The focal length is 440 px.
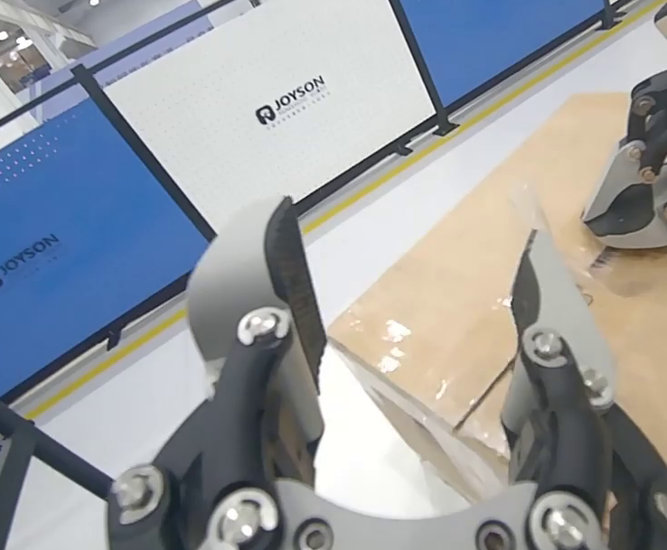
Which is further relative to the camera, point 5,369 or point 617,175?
point 5,369

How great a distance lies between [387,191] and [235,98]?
89.0cm

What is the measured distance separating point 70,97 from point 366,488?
84.42 inches

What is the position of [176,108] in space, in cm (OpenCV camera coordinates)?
(-74.2, -78.9, 209.9)

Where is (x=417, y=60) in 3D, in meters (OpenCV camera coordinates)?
(0.463, -1.213, 2.309)

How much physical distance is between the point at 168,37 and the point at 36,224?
102.2 centimetres

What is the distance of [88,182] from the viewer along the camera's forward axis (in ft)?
6.759

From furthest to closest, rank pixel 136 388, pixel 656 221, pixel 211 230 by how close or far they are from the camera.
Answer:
1. pixel 211 230
2. pixel 136 388
3. pixel 656 221

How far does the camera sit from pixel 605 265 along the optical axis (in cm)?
20.8

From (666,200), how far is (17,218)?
2.407m

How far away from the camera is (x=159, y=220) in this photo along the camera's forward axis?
2217 millimetres

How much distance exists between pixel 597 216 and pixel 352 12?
2319 mm

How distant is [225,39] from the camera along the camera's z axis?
203.5cm

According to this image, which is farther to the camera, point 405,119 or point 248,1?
point 405,119

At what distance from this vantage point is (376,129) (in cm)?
241.4

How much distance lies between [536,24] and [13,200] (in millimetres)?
2927

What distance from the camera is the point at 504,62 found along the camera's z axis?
2.451 meters

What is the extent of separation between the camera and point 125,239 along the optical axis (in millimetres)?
2206

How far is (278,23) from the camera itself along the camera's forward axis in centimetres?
205.8

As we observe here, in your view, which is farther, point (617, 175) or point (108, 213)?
point (108, 213)

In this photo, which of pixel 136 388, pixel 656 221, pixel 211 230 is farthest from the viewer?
pixel 211 230

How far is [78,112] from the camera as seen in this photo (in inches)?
76.29

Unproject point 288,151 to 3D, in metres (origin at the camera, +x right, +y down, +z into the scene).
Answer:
(-0.237, -0.665, 2.330)
